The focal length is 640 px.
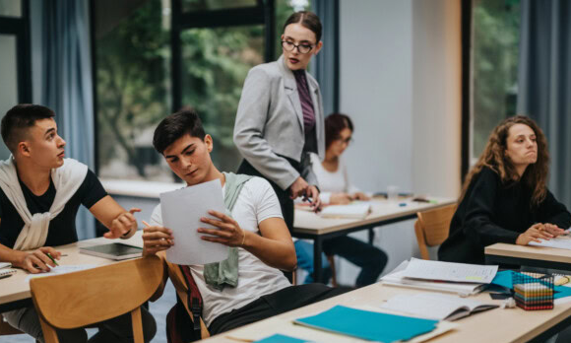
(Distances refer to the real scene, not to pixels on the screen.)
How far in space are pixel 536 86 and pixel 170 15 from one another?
11.8 feet

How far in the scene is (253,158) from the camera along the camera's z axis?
2870 mm

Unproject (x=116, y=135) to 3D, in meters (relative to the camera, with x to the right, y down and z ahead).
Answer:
(-1.87, -0.40, 7.05)

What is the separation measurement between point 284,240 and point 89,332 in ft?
6.46

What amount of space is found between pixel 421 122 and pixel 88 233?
3.63 metres

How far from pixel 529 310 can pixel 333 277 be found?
2.52 m

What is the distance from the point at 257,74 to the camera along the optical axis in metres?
2.90

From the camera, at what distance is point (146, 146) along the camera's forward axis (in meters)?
6.96

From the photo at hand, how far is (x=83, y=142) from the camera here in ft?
21.3

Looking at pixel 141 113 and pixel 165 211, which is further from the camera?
pixel 141 113

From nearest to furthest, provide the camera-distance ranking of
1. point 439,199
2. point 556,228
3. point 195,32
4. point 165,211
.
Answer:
1. point 165,211
2. point 556,228
3. point 439,199
4. point 195,32

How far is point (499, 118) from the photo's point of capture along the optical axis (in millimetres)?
4905

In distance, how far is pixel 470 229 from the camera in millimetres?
2882

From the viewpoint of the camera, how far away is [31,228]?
97.0 inches

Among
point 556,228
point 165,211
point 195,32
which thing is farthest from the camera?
point 195,32

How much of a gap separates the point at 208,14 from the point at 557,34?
3.05 m

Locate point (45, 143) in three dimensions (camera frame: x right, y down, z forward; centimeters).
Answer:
(-93, -11, 246)

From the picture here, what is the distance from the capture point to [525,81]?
176 inches

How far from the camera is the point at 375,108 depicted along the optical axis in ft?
15.7

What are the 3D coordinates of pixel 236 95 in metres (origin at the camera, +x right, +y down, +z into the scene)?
(-0.49, -0.77, 6.40)

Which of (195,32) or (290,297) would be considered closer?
(290,297)

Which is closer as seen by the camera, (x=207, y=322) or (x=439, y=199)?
(x=207, y=322)

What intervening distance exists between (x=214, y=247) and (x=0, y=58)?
16.3ft
